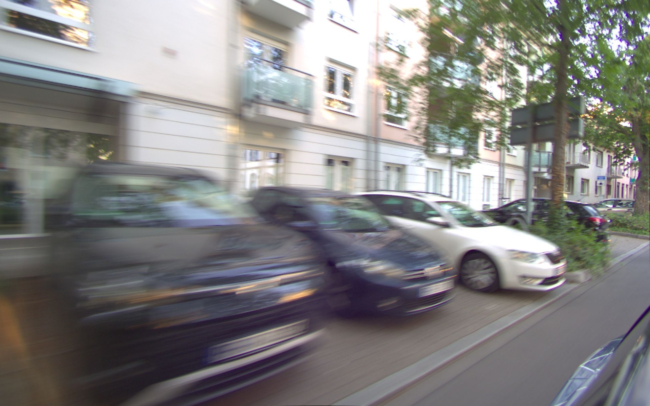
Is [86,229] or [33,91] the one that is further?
[33,91]

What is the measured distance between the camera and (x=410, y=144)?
1378 centimetres

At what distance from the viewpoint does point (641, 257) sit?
8.98 metres

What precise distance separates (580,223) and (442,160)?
751 centimetres

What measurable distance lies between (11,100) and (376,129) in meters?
10.1

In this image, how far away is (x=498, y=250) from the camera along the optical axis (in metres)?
5.13

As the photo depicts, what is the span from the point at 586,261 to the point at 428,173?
28.7 ft

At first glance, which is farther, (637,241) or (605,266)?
(637,241)

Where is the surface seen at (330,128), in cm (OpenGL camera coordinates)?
(32, 223, -1098)

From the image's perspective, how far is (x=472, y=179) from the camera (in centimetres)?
1733

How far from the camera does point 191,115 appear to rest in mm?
8144

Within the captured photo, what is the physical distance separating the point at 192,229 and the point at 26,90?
648cm

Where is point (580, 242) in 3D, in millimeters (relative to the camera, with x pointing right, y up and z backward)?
(5601, -893, -7249)

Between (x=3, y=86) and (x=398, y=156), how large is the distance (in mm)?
11507

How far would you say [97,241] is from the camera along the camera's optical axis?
222 cm

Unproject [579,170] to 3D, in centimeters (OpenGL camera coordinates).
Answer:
(2306, 246, -2994)

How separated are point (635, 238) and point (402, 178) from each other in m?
9.39

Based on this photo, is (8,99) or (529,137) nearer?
(8,99)

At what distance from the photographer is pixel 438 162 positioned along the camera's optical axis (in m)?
15.2

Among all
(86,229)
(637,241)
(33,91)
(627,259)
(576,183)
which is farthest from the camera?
(576,183)

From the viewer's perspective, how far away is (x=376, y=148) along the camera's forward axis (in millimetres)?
12432

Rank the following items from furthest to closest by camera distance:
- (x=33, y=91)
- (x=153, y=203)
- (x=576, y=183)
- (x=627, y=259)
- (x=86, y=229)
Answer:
(x=576, y=183) → (x=627, y=259) → (x=33, y=91) → (x=153, y=203) → (x=86, y=229)

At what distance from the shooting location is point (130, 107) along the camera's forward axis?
7259mm
